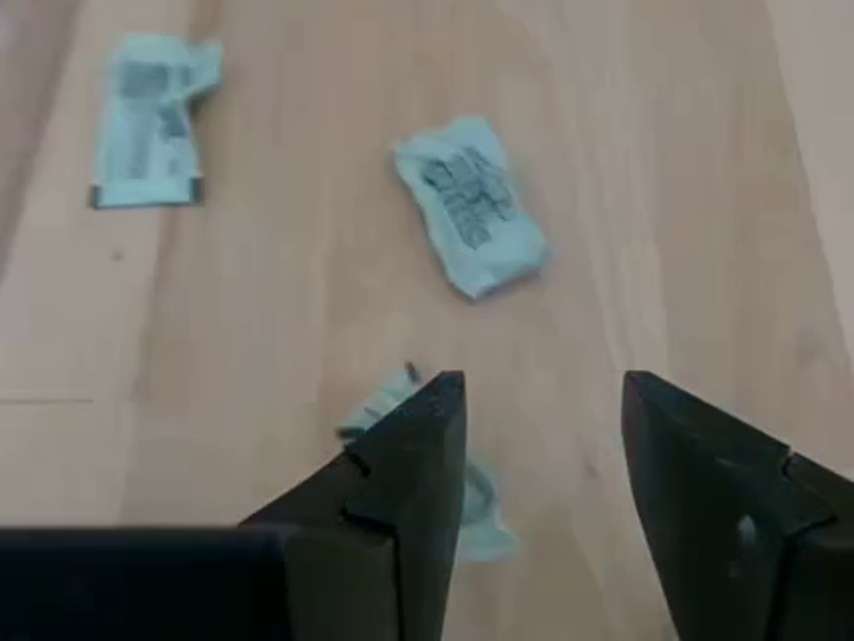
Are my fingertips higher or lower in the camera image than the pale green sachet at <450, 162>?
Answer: Lower.
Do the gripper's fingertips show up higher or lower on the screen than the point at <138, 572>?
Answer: Higher.
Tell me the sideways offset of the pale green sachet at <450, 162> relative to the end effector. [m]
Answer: Left: 0.019 m.
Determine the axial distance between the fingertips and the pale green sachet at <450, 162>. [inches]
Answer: Approx. 3.8 in.
